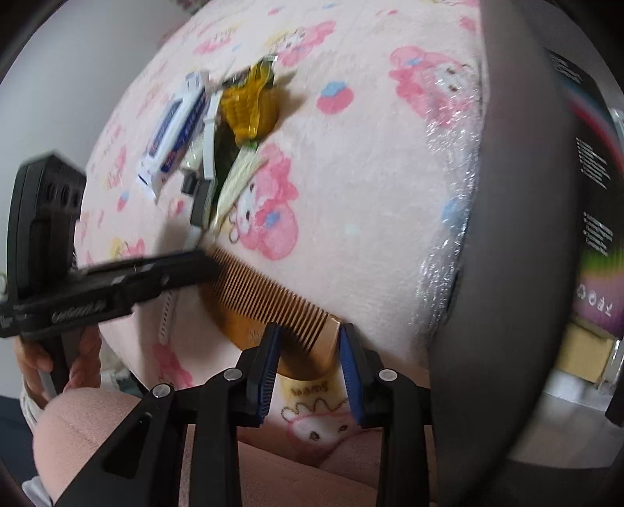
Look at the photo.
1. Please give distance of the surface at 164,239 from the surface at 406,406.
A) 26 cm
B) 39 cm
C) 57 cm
A
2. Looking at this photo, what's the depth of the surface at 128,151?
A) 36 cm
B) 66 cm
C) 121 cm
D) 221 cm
A
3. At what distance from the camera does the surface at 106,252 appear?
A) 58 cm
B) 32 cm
B
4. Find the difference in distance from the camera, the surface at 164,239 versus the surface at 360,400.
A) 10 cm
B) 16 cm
B
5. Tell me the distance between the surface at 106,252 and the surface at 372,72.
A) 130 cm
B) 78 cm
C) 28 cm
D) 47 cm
D
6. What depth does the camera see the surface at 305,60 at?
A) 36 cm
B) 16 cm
B
